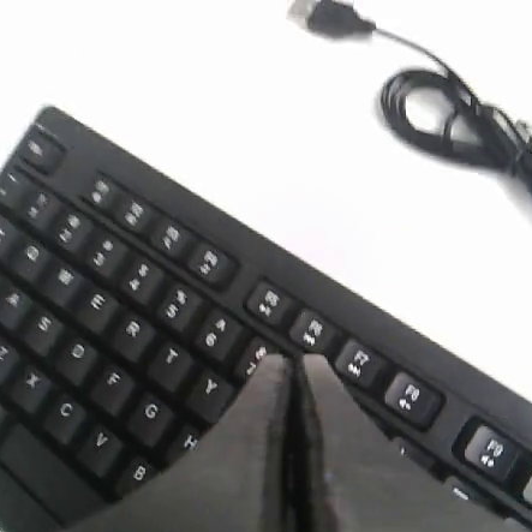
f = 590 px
Question: Along the approach axis only, how far from the fingertips to the keyboard located at <100, 311>? Measure in cm.
Answer: 10.7

Question: Left/right offset of the keyboard located at <100, 311> with respect to the end effector? Measure in cm. Count right as positive.
Answer: -7.1

